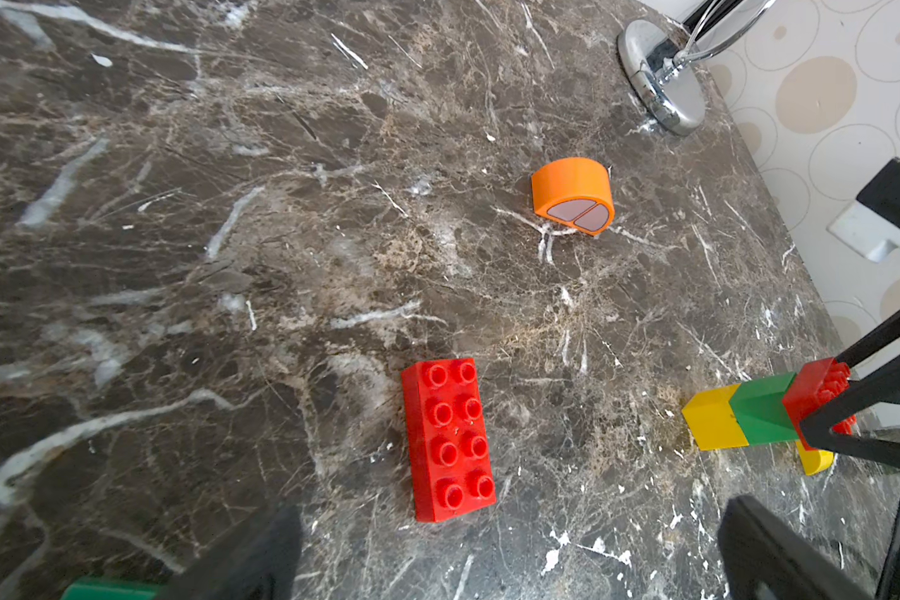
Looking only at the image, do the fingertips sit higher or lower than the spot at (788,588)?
higher
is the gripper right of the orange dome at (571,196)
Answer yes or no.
no
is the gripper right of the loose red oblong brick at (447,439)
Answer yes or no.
yes
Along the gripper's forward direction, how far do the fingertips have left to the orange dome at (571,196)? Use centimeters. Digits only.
23
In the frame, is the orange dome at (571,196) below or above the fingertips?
above
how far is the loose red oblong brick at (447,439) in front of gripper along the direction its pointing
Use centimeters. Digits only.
8
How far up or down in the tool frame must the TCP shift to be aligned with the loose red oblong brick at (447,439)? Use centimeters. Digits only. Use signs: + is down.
6
